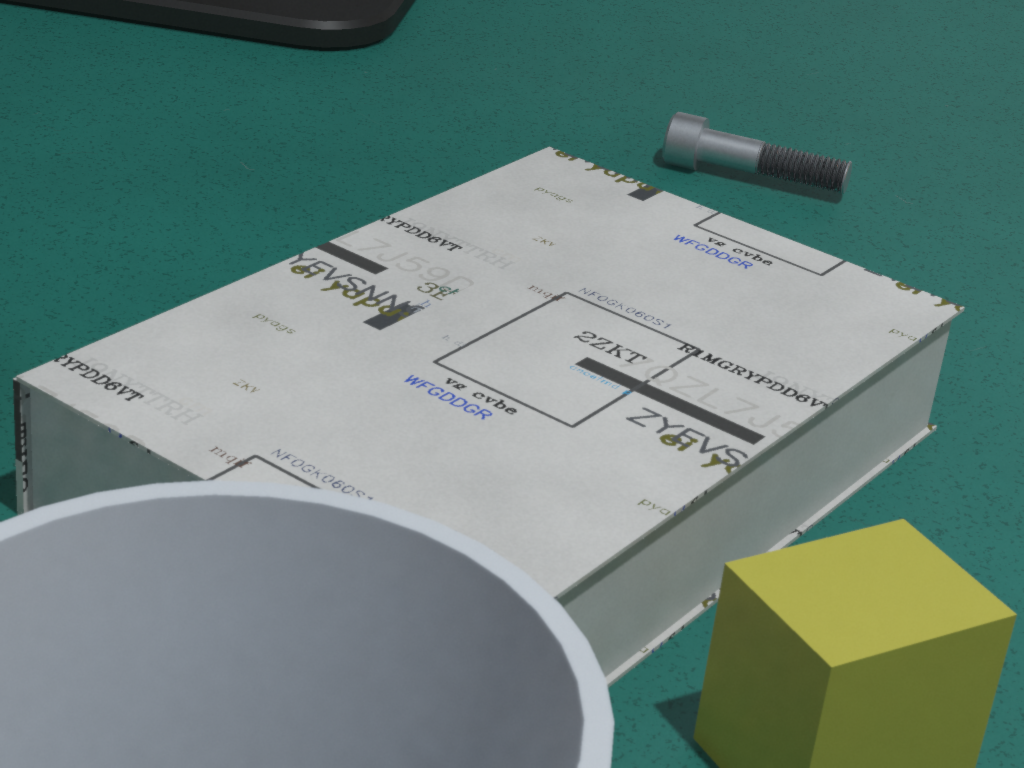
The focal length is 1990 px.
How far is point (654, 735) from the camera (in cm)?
35.6
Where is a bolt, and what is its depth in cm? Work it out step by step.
Position in the image: (748, 155)
Opposite edges: (665, 136), (849, 177)
Apparent size = √((849 − 665)² + (177 − 136)²) = 189 px
True size ≈ 5.4 cm
Depth = focal length × true size / apparent size = 1990 × 5.4 / 189 = 56.9 cm
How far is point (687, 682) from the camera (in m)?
0.371
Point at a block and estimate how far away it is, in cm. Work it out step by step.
Position in the image: (852, 656)
Opposite edges: (710, 643), (1008, 643)
Apparent size = 1008 − 710 = 298 px
True size ≈ 5.0 cm
Depth = focal length × true size / apparent size = 1990 × 5.0 / 298 = 33.4 cm
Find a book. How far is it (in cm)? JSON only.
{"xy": [524, 387], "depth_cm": 39.6}
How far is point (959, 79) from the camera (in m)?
0.672
